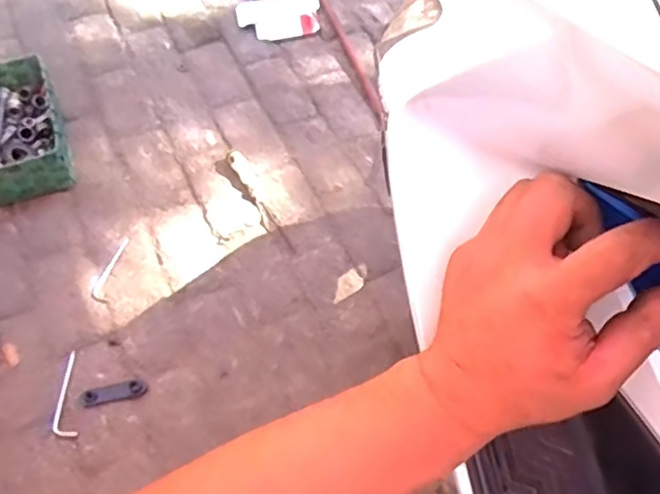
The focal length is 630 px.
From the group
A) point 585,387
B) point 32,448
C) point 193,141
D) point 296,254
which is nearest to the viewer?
point 585,387

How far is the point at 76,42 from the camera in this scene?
145.0 centimetres

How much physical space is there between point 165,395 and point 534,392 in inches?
30.94

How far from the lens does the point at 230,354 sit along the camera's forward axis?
3.418 feet

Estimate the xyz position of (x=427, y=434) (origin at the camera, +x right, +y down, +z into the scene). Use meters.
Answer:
(0.053, 0.102, 0.342)

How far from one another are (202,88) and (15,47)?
45.3 cm

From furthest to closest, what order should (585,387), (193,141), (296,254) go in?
(193,141), (296,254), (585,387)

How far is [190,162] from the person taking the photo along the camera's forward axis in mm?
1260

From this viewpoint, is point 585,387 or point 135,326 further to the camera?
point 135,326

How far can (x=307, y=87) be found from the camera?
136.6cm

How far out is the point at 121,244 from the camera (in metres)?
1.149

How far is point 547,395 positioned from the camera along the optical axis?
0.313m

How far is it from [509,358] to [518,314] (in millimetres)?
25

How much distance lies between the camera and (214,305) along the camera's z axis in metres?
1.081

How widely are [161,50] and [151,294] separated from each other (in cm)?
62.9

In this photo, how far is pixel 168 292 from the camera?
3.600 feet

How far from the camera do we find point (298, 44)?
143.5 cm

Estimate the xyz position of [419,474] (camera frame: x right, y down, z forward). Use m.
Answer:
(0.049, 0.124, 0.343)

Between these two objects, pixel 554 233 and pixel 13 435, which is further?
pixel 13 435

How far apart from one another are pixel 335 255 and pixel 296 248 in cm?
7.1

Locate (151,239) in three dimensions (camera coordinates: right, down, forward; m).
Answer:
(-0.318, -0.013, 1.150)

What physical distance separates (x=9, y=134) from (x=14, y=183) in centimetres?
14.1

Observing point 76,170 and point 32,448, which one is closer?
point 32,448
